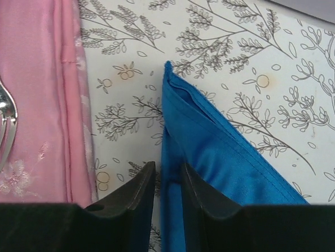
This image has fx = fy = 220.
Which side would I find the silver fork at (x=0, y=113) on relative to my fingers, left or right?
left
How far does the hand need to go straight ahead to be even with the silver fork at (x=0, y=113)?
22mm
